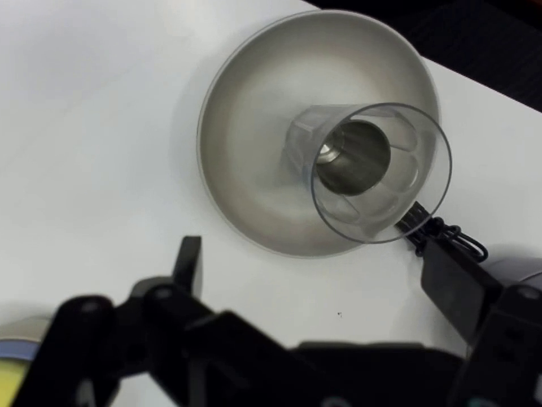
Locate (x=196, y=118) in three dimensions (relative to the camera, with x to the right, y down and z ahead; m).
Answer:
(-0.072, -0.082, 0.397)

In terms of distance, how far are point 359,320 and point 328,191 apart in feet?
0.76

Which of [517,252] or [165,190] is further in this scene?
[517,252]

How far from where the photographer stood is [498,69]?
1.31m

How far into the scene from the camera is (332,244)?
1.388 ft

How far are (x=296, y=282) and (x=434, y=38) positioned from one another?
107.0 centimetres

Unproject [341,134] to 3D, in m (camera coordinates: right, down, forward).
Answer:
(0.057, -0.057, 0.348)

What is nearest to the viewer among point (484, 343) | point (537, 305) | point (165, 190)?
point (484, 343)

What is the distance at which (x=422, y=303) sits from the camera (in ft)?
1.66

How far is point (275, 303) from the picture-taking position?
47.6cm

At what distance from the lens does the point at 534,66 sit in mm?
1326

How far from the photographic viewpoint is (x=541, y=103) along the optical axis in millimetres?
1366

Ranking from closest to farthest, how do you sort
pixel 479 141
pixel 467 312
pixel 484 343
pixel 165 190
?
1. pixel 484 343
2. pixel 467 312
3. pixel 165 190
4. pixel 479 141

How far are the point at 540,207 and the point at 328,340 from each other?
0.28m

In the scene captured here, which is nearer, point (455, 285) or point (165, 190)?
point (455, 285)

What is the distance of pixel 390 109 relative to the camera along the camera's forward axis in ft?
0.92

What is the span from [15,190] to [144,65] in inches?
6.98

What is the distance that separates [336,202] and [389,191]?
44mm

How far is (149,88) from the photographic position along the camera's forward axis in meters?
0.38

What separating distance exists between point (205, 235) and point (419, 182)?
0.22 m

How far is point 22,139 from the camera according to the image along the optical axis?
14.86 inches

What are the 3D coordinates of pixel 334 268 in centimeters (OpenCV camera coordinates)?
(7.1, 7.4, 47.3)
